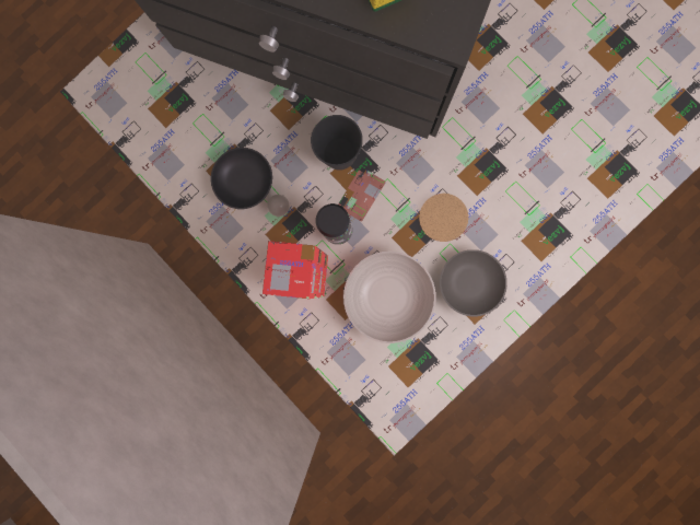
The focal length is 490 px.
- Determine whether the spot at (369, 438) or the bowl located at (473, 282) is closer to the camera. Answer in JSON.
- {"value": "bowl located at (473, 282)"}
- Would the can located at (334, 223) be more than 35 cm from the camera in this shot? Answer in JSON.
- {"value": true}
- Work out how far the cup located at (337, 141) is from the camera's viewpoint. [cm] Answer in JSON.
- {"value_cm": 89.2}
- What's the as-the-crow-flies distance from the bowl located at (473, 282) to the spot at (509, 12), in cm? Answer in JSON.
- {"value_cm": 50.0}
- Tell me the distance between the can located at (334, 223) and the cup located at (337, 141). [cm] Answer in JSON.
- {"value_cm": 21.2}
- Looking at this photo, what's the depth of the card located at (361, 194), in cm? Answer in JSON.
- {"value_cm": 88.9}
